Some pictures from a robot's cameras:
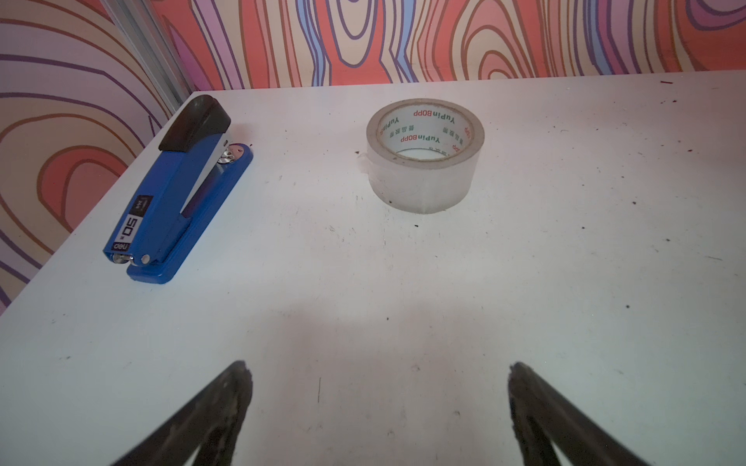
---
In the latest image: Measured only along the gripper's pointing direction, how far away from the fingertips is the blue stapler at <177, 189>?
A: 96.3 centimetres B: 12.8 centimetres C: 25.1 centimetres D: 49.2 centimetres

B: 12.8 centimetres

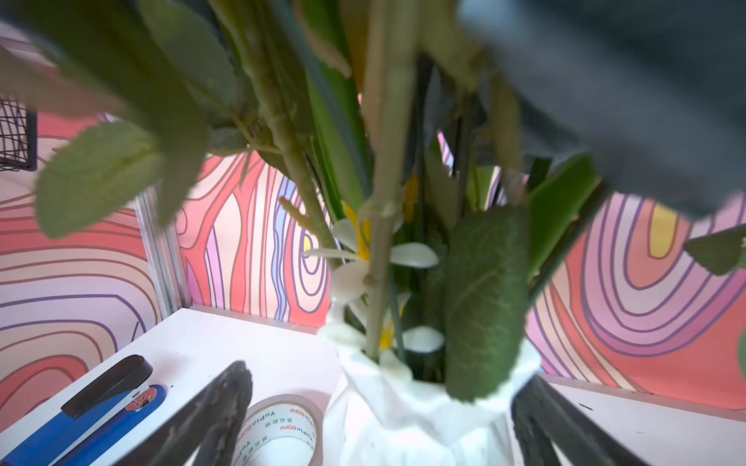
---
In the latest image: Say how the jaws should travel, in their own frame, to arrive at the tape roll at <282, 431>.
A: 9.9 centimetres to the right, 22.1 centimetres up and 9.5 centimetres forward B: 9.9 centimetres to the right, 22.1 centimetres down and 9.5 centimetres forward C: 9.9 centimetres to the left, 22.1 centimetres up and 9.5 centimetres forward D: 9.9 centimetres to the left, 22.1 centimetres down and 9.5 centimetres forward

D: 9.9 centimetres to the left, 22.1 centimetres down and 9.5 centimetres forward

